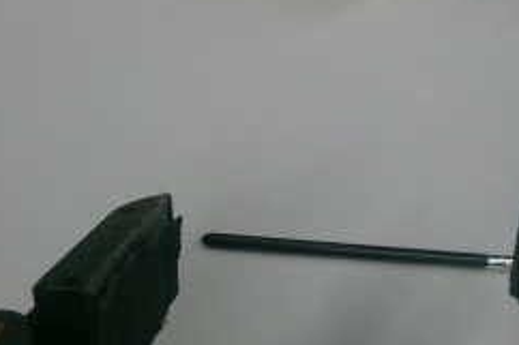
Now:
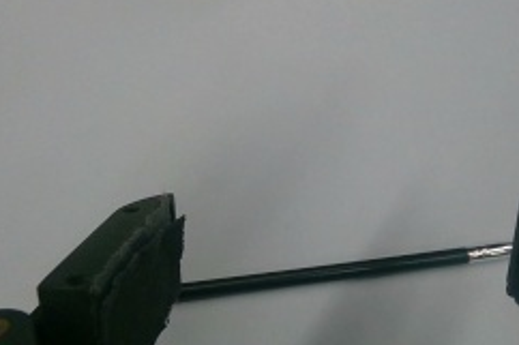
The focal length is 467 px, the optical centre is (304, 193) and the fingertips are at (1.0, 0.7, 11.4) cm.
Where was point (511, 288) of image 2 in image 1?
[513, 288]
